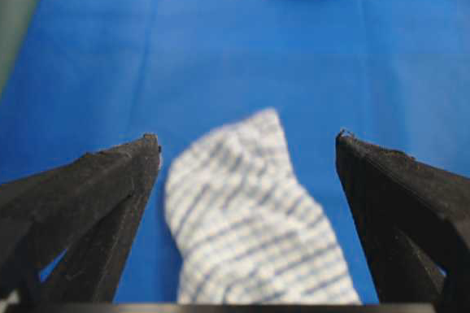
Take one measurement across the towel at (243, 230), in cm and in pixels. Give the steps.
Actual size ≈ 13.7 cm
Opposite edges: (181, 252), (318, 204)
Apparent size = √((318 - 181)² + (252 - 204)²) = 145 px
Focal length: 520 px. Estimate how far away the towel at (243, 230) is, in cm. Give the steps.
Distance = focal length × actual size / apparent size = 520 × 13.7 / 145 = 49.1 cm
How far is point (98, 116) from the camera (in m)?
0.584
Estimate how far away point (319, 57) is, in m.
0.622
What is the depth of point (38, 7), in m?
0.673
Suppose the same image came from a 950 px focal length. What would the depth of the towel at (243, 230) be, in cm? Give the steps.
Distance = focal length × actual size / apparent size = 950 × 13.7 / 145 = 89.8 cm
